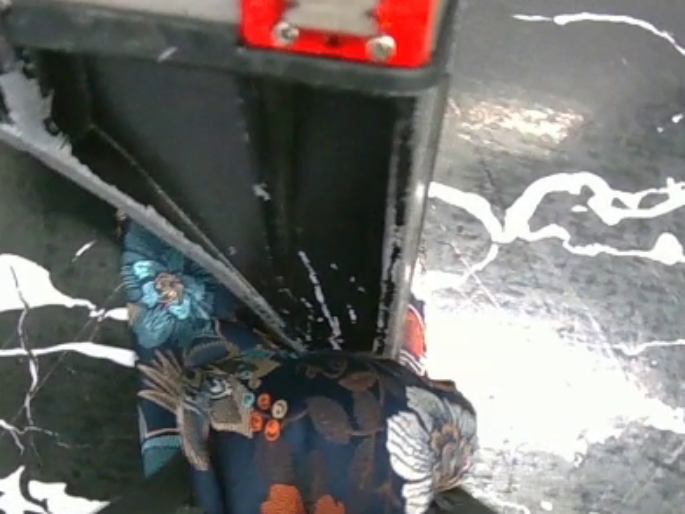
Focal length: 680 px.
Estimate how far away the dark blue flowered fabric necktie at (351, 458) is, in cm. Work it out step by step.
Actual size ≈ 4.3 cm
Opposite edges: (192, 477), (473, 445)
Size in the image = √((473 − 192)² + (477 − 445)²) = 283 px
Distance = focal length × actual size ÷ size in the image = 680 × 4.3 ÷ 283 = 10.3 cm
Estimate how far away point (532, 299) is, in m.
0.163
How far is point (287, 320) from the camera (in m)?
0.129
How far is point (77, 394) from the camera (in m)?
0.152
